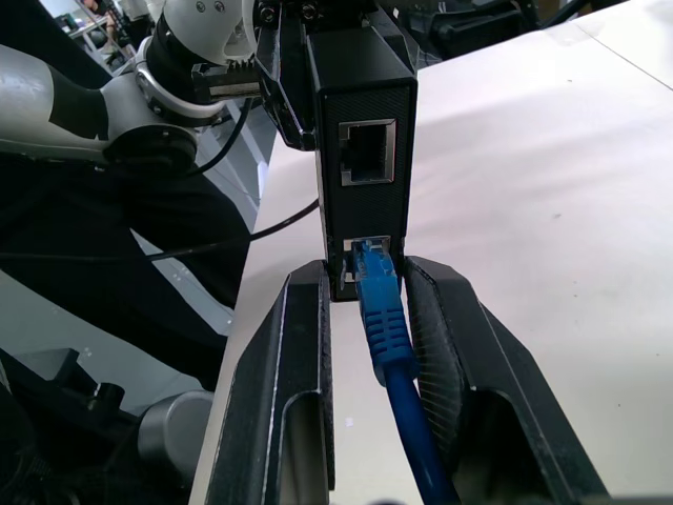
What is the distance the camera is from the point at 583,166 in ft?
0.99

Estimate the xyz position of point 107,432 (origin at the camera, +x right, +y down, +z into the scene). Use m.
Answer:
(-0.267, 0.217, 0.493)

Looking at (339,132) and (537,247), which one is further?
(537,247)

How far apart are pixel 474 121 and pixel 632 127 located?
0.431 feet

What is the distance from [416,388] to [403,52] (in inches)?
3.22

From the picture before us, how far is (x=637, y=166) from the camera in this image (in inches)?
11.02

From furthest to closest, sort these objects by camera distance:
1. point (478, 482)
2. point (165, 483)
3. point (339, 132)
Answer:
point (165, 483) > point (339, 132) > point (478, 482)

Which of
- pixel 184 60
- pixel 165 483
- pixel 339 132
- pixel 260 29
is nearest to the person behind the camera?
pixel 339 132

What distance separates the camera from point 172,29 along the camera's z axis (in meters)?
0.23

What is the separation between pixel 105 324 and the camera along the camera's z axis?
0.76m

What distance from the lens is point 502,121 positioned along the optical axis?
38.6 cm

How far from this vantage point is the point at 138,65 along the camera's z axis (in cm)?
26.3

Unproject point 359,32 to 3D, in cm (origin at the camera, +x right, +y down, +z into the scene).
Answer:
(0.7, -5.3, 9.9)

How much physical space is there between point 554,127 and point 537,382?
351 mm

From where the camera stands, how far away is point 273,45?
11.6cm

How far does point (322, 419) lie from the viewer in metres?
0.06

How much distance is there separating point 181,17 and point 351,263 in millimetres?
195

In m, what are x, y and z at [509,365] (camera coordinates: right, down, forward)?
(0.027, 0.017, 0.062)

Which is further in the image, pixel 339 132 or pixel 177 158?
pixel 177 158

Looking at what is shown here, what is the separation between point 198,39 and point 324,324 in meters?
0.21

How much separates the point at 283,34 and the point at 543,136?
30.5cm

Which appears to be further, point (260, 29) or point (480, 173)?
point (480, 173)

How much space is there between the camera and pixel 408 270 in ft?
0.33
